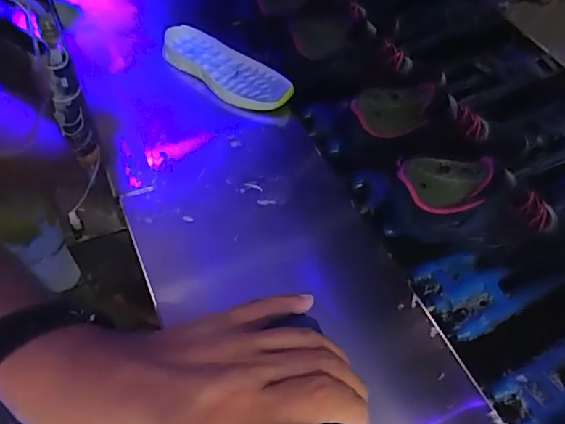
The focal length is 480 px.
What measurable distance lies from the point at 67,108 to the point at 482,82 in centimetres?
58.8

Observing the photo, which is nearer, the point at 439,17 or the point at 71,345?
the point at 71,345

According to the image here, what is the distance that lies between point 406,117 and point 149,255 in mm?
339

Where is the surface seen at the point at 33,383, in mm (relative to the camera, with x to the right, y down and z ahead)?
(-117, 80, 223)

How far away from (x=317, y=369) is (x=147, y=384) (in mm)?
84

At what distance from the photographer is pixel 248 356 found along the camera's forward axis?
0.241 metres

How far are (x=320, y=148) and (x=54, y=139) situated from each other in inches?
15.64

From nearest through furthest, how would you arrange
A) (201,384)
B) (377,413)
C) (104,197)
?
1. (201,384)
2. (377,413)
3. (104,197)

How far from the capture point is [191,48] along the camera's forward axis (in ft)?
2.263

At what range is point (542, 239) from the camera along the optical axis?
0.517 metres

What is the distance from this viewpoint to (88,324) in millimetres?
258

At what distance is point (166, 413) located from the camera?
0.700 ft

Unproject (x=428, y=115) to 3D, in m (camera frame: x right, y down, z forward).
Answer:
(0.170, -0.112, 0.554)

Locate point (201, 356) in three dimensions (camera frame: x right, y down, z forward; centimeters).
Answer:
(-4.1, 7.2, 23.8)

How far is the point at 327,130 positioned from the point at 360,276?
0.212m

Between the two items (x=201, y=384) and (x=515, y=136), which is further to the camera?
(x=515, y=136)

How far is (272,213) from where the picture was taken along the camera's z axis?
55.0cm

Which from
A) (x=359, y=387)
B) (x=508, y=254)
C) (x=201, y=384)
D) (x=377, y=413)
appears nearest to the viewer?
(x=201, y=384)

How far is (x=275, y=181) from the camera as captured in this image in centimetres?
56.1

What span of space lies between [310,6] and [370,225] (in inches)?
13.47

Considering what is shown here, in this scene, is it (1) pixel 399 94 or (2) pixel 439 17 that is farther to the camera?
(2) pixel 439 17

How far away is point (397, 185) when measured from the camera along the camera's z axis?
56.4cm

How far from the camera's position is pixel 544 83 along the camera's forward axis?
2.379ft
